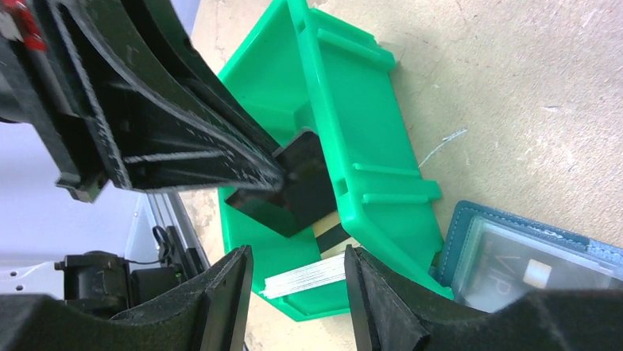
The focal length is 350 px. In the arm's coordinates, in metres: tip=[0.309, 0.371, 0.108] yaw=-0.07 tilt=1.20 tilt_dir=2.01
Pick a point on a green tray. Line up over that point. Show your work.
Green tray: pixel (315, 99)
Spot straight below the gripper: (422, 235)
Gap right in the image ≈ -0.003 m
Gap up in the image ≈ 0.066 m
Image right, in the arm's axes = (cos(yaw), sin(yaw)) = (cos(-0.07), sin(-0.07)) = (0.998, -0.070)
Image up, in the arm's axes = (-sin(yaw), cos(yaw)) = (0.070, 0.998)
Move = gap right × image right + gap up × image up = -0.003 × (0.998, -0.070) + 0.066 × (0.070, 0.998) = (0.002, 0.066) m
Goal = tip + move = (0.309, 0.371) + (0.002, 0.066) = (0.311, 0.437) m
Distance to move = √(0.002² + 0.066²) = 0.066 m
Already lined up (within 0.02 m)? 0.066 ≥ 0.02, so no
